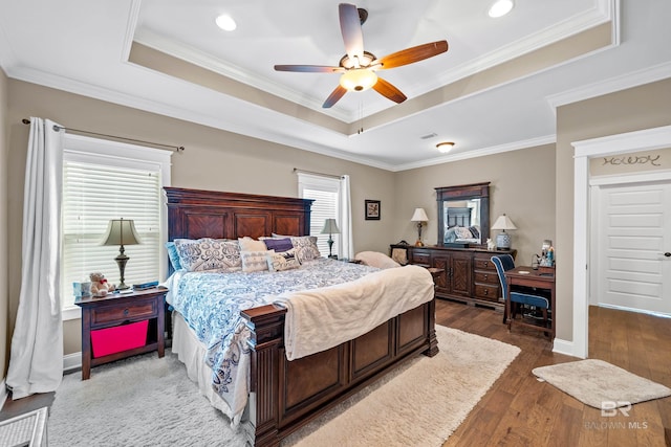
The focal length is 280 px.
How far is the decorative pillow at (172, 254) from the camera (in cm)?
319.7
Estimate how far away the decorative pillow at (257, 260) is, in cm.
315.6
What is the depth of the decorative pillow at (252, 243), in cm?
343.0
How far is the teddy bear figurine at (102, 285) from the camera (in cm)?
267.0
